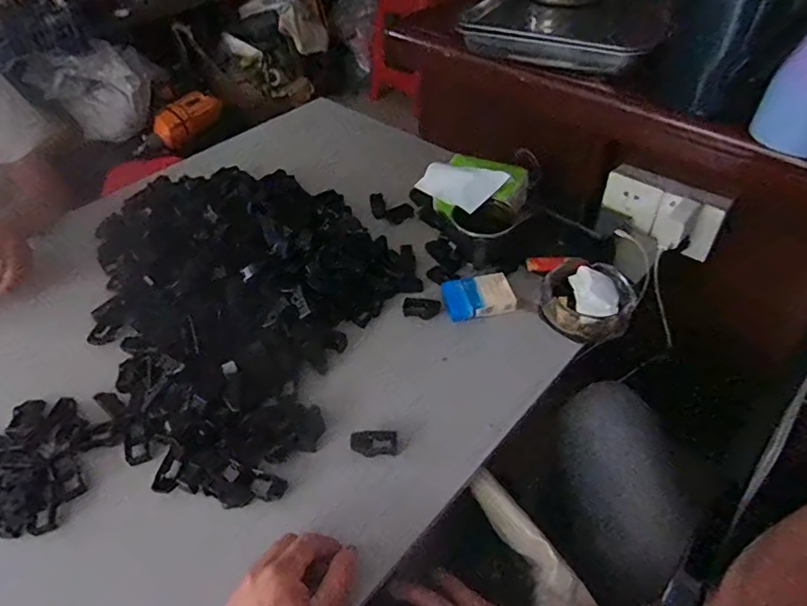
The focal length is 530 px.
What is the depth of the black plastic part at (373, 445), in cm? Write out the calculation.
Opposite edges: (349, 445), (398, 442)
Physical size ≈ 5.3 cm
Size in the image = √((398 − 349)² + (445 − 442)²) = 49 px
Depth = focal length × physical size / size in the image = 530 × 5.3 / 49 = 57.3 cm
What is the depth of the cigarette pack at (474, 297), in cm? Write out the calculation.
Opposite edges: (443, 304), (513, 291)
Physical size ≈ 9.6 cm
Size in the image = √((513 − 443)² + (304 − 291)²) = 71 px
Depth = focal length × physical size / size in the image = 530 × 9.6 / 71 = 71.7 cm
